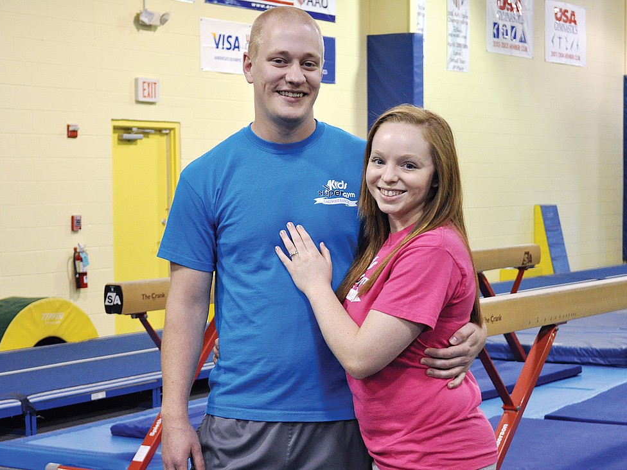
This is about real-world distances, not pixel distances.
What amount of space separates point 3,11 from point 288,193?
6.12 m

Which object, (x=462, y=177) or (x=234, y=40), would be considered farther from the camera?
(x=462, y=177)

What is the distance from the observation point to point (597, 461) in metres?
3.66

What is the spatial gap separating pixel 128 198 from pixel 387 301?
693cm

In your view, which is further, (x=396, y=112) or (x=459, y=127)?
(x=459, y=127)

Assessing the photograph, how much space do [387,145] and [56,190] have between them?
20.7ft

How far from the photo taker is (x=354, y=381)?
191cm

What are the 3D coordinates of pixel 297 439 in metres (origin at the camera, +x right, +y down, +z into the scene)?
(-0.04, 0.47, 1.93)

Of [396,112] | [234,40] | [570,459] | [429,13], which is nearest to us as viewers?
[396,112]

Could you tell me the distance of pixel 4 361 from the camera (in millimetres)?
6541

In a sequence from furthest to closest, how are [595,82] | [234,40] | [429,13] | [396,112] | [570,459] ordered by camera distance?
[595,82]
[429,13]
[234,40]
[570,459]
[396,112]

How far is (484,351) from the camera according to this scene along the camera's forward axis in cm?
355

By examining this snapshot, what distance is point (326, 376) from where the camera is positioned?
6.37ft

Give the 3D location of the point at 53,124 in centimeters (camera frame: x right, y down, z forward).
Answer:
(-238, -101, 757)

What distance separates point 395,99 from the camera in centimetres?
1037

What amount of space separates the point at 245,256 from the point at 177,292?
19cm

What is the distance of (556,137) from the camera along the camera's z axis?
13.7m

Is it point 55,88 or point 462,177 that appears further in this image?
point 462,177

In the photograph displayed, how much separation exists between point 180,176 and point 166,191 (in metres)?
6.85

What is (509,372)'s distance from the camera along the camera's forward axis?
18.8ft

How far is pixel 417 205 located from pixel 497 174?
35.6 ft

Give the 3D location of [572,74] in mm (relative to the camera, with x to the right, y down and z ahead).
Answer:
(4354, -2710, 14062)

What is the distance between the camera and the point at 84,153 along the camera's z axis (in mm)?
7846
